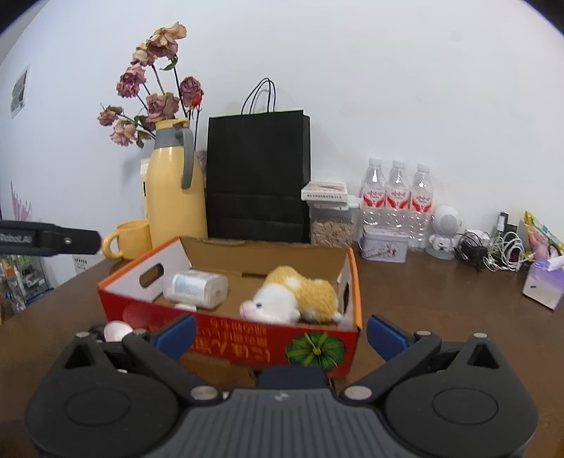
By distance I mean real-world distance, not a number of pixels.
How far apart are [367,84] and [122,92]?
65.3 centimetres

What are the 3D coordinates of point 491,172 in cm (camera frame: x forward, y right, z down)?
(52.9, 58.1, -22.8)

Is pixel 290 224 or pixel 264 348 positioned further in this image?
pixel 290 224

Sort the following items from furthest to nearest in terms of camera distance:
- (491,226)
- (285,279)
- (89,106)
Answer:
(89,106)
(491,226)
(285,279)

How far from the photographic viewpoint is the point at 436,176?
586 mm

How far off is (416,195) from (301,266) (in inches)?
14.07

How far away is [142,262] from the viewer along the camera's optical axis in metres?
0.381

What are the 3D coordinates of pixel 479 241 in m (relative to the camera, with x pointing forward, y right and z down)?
(0.527, 0.499, -0.031)

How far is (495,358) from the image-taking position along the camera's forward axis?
6.0cm

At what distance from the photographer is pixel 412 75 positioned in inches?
19.92

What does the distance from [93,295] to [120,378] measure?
18.43 inches

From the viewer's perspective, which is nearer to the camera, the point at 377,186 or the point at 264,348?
the point at 264,348

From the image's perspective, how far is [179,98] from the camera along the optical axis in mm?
517

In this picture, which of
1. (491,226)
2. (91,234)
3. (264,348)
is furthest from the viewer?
(491,226)

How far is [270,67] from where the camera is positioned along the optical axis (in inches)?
23.18

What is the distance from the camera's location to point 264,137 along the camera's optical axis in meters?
0.565

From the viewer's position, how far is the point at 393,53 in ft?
1.621

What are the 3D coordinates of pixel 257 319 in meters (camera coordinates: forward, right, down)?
(0.268, -0.027, 0.069)

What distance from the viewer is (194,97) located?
456 millimetres

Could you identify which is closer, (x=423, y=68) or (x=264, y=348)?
(x=264, y=348)

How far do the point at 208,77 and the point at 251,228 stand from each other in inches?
19.35

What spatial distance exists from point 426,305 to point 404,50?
0.640 meters

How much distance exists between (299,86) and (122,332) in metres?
0.677
